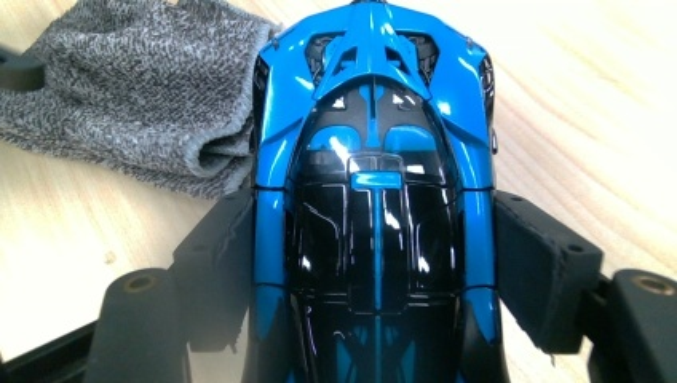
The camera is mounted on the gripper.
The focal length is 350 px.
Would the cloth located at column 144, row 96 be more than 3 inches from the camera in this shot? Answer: yes
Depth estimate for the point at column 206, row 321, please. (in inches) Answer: 2.5
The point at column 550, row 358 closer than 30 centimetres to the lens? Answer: yes
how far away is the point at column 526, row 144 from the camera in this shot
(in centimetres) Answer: 17.1
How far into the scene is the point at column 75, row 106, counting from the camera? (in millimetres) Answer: 177
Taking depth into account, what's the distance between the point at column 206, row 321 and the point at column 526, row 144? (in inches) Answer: 6.5
